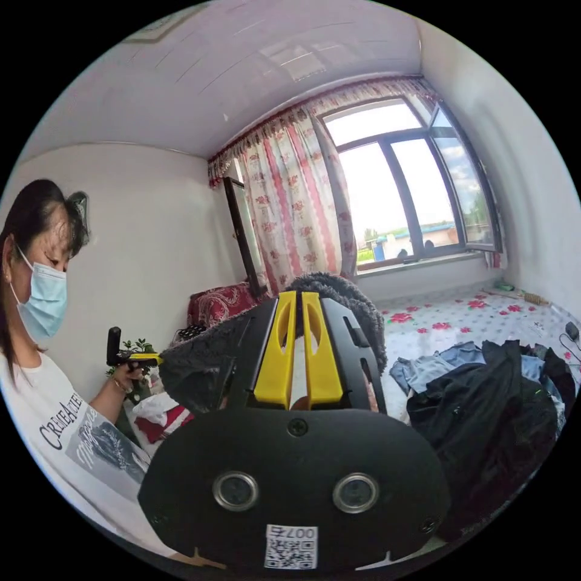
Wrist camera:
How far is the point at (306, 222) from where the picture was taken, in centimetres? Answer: The depth is 187.1 centimetres.
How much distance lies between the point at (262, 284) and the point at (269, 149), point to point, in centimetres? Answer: Somewhere around 180.8 centimetres.
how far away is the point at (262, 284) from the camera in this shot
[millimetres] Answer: Estimated at 2161 millimetres.
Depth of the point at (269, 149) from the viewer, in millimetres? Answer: 1716 millimetres, roughly.
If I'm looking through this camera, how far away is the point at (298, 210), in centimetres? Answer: It's 186.0 centimetres away.
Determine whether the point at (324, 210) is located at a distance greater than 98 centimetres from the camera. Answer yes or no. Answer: Yes.
